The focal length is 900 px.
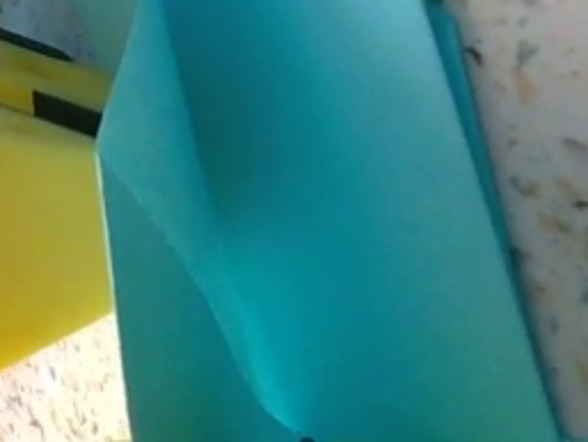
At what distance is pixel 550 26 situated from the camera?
3.04 inches

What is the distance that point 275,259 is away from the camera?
0.103 metres

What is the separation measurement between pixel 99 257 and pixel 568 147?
0.046 meters

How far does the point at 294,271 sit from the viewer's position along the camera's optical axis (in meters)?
0.101

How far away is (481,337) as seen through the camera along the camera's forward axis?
85mm

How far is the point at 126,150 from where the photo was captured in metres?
0.092

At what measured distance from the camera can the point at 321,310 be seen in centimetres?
9.9

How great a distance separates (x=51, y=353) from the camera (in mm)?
181

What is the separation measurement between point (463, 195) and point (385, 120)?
0.036 ft

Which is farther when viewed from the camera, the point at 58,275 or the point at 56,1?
the point at 56,1

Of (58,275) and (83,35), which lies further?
(83,35)

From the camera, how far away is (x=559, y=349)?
0.083m

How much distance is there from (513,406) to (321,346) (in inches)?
0.90

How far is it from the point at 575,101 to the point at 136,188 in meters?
0.043

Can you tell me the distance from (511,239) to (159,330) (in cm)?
3.5

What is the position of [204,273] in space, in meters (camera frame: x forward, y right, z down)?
(0.101, -0.010, 0.006)

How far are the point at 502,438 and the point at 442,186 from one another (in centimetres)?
2.4

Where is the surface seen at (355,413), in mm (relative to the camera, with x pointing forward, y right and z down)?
(97, 6, 20)

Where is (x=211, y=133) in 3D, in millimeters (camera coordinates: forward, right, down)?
(109, -10, -11)

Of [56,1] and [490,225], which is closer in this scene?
[490,225]

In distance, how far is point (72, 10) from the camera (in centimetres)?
15.0
